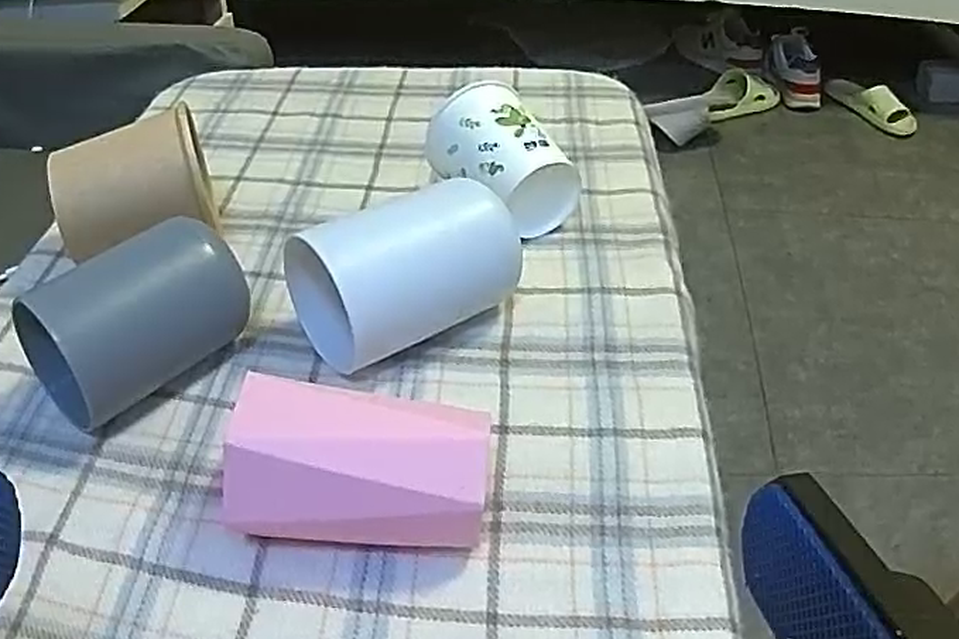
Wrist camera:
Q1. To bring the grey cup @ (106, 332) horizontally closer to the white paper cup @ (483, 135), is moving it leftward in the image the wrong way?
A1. Yes

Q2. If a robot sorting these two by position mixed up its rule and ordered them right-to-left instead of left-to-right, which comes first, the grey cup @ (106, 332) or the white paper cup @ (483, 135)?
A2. The white paper cup

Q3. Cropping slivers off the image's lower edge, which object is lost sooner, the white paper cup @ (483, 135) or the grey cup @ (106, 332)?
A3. The grey cup

